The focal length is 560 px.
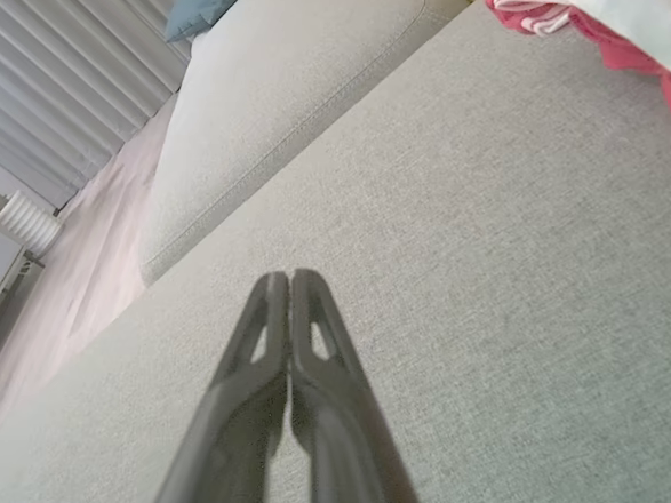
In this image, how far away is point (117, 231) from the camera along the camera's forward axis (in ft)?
8.224

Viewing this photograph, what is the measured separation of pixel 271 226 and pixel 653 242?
0.869 feet

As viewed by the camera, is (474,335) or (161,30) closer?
(474,335)

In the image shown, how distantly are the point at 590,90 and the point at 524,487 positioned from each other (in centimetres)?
18.3

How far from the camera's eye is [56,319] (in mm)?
2274

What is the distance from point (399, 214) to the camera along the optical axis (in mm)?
313

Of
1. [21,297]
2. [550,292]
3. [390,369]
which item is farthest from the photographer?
[21,297]

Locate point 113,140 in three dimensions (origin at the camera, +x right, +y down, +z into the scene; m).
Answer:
(-1.630, -0.822, 4.003)

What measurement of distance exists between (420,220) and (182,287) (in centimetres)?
25.1

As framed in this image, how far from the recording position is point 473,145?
12.09 inches

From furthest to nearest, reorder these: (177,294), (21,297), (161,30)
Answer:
(161,30) → (21,297) → (177,294)

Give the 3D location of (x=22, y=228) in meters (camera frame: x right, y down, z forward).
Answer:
(-1.965, -0.147, 3.368)

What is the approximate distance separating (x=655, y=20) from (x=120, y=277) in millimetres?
2038

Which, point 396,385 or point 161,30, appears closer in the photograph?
point 396,385

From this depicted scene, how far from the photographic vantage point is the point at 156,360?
0.413m

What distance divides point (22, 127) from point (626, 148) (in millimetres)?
4431

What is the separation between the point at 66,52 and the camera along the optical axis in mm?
3629

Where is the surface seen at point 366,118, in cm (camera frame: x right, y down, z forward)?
(2.3, -10.3, 43.5)

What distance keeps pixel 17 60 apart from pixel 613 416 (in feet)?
14.137

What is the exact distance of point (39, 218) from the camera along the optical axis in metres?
3.471

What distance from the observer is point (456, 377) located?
22.9 cm

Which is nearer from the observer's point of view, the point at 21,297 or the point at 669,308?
the point at 669,308

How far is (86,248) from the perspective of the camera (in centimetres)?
271.0
